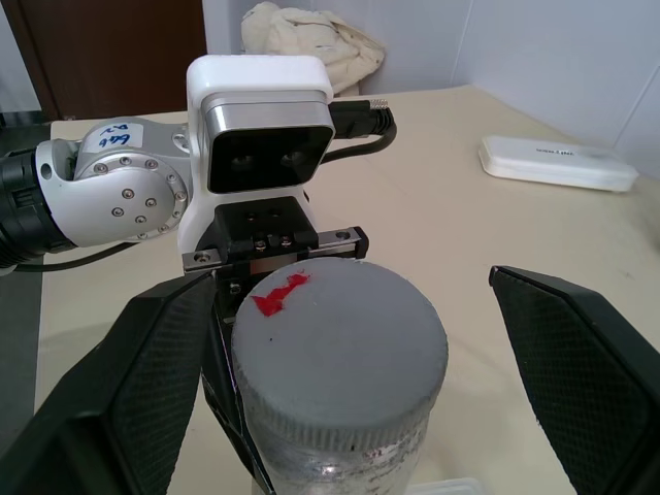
| deeper object, the surface at <460, 81> vs the surface at <279, 114> | The surface at <460, 81>. |
| depth to the grey lid at <341, 334> | 9 cm. |
| the surface at <136, 210> depth estimate | 22 cm. |
